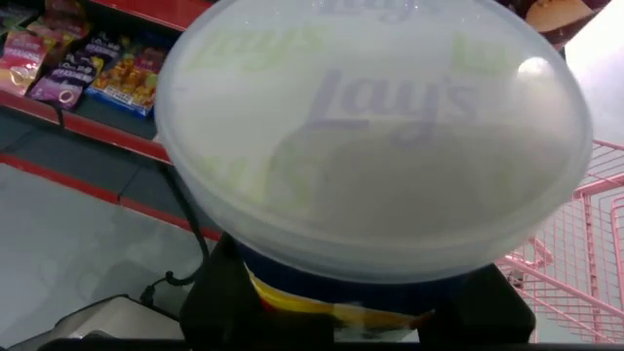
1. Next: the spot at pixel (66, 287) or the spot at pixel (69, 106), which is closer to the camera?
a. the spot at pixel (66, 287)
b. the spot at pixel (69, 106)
b
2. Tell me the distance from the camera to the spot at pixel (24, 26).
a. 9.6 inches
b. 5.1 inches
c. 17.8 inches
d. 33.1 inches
d
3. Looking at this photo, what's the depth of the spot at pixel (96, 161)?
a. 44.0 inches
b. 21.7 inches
a
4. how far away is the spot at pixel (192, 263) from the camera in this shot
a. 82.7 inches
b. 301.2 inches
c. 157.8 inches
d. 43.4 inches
d
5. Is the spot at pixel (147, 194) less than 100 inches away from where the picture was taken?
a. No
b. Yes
b
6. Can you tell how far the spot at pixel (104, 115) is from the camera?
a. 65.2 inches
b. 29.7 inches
b
